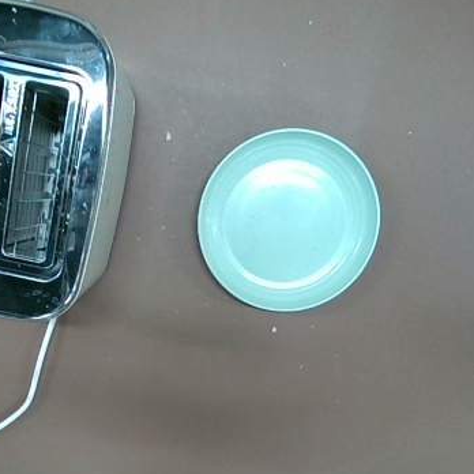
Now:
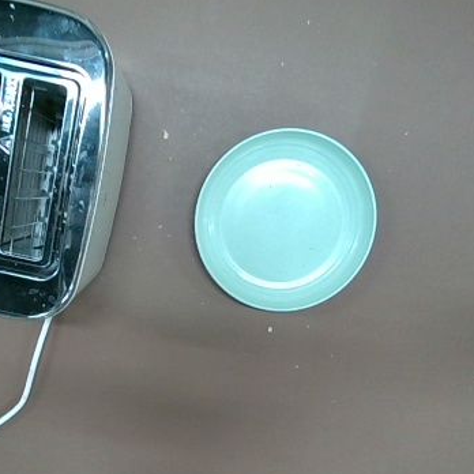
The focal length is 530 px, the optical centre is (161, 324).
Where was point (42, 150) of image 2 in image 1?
[45, 152]
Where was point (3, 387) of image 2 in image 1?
[8, 388]
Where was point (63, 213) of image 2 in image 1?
[65, 214]
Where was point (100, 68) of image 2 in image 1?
[101, 71]
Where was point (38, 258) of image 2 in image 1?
[42, 259]
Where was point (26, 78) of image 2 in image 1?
[28, 81]
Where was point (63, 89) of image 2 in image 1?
[65, 91]
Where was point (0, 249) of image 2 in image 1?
[4, 251]
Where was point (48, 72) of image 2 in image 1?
[50, 75]
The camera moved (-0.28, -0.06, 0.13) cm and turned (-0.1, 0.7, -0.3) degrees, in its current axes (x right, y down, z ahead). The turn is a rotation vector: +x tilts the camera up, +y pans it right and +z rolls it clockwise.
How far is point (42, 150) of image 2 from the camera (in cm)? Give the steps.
Match in image 1: (45, 152)
Lens distortion: small
Without the rotation = (45, 152) rotated by (0.1, -0.7, 0.3) degrees = (39, 150)
Shift in x = 39 - 42 = -3 px, too small to triangulate
Estimated depth: about 47.2 cm
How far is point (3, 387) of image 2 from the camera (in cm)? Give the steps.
Match in image 1: (8, 388)
Lens distortion: small
Without the rotation = (8, 388) rotated by (0.1, -0.7, 0.3) degrees = (1, 386)
Shift in x = 1 - 3 = -2 px, too small to triangulate
Estimated depth: about 66.2 cm
